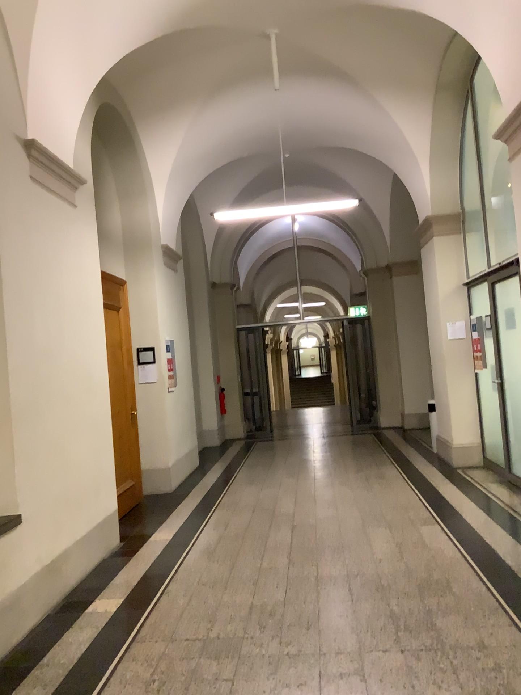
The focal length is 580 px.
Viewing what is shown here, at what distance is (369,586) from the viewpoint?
360 centimetres

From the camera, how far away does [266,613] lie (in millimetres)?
3328

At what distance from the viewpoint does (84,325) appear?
179 inches

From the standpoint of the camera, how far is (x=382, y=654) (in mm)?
2783

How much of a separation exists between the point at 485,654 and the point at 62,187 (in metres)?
3.98

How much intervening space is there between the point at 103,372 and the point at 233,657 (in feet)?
8.80

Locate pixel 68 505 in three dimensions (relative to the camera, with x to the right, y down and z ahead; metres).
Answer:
(-1.32, 1.14, 4.00)

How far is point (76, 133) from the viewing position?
4500 mm

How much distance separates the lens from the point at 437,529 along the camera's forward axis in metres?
4.59

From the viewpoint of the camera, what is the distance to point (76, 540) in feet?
13.4

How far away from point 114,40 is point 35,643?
4393 millimetres

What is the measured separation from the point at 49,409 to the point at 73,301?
0.93m

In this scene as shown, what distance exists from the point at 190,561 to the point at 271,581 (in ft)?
2.46

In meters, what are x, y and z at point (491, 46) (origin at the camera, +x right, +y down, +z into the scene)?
(1.65, -2.09, 4.13)

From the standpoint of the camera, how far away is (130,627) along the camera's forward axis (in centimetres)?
330

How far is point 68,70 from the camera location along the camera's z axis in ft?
14.1

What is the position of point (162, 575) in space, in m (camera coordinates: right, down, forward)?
(-0.67, 1.64, 4.05)
